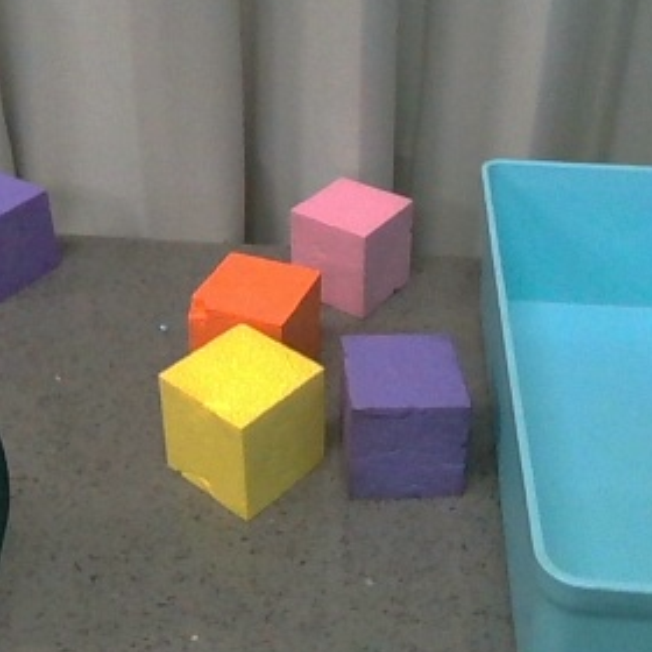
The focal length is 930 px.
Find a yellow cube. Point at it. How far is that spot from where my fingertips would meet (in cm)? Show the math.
Where the fingertips would meet: at (367, 457), depth ≈ 10.0 cm
Yellow cube: at (243, 401), depth ≈ 44.0 cm
Ahead = object depth − fingertip depth = 44.0 − 10.0 = 34.0 cm
Right of the fingertips ≈ -3.2 cm
Down from the fingertips ≈ 5.0 cm
Total distance = √(ahead² + right² + down²) = √(34.0² + (-3.2)² + 5.0²) = 34.5 cm
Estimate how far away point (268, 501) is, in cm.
46.4
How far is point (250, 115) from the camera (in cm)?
67.7
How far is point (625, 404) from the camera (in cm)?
52.9
